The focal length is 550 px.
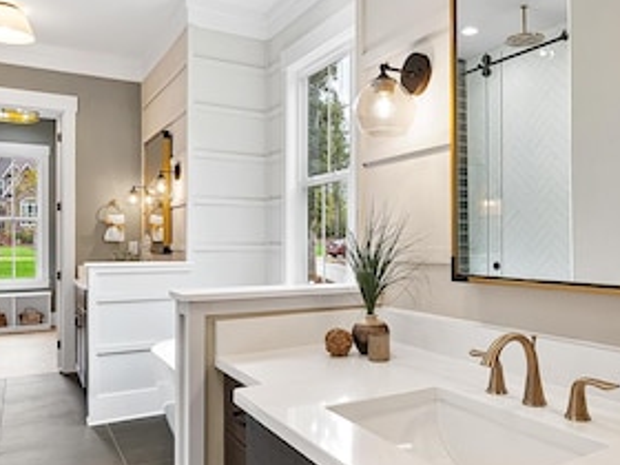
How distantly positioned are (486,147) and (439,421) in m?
0.72

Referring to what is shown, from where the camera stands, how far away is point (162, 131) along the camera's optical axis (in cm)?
476

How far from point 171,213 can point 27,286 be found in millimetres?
4763

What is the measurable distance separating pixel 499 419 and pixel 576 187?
532mm

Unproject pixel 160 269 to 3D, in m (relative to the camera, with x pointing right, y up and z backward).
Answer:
(-0.99, -0.26, -3.98)

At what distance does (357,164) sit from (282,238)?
77.0 inches

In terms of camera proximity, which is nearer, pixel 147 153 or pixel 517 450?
pixel 517 450

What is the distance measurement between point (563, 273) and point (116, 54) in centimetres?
507

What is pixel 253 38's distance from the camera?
4.22m

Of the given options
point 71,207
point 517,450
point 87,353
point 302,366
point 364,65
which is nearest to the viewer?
point 517,450

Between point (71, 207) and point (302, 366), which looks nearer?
point (302, 366)

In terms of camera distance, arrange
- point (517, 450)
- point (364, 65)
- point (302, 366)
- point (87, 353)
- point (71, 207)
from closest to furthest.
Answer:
point (517, 450) → point (302, 366) → point (364, 65) → point (87, 353) → point (71, 207)

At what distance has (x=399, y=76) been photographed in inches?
68.9

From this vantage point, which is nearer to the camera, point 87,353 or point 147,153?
point 87,353

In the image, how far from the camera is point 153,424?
388 centimetres

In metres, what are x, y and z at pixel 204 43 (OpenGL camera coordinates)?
(-0.70, 1.33, -4.05)

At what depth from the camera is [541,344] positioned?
1.22m

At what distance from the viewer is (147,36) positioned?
4855 millimetres

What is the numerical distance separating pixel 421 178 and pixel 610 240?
702mm

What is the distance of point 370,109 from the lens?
5.76 feet

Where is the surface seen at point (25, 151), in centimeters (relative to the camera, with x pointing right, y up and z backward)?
(-389, 112, -837)

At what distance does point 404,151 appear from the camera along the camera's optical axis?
5.85ft

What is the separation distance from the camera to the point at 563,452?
95 centimetres
